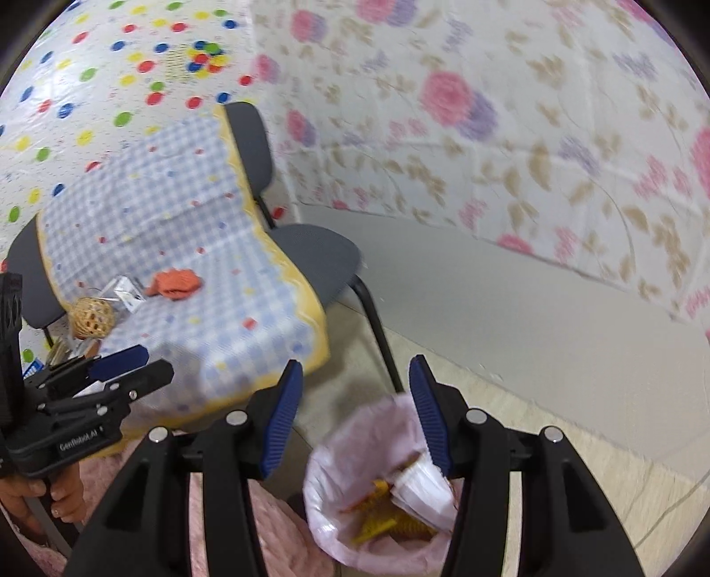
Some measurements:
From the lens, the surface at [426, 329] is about 30.4 in away.
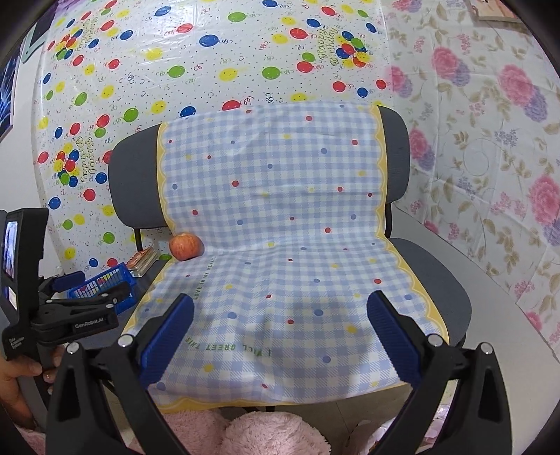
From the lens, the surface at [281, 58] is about 18.4 in away.
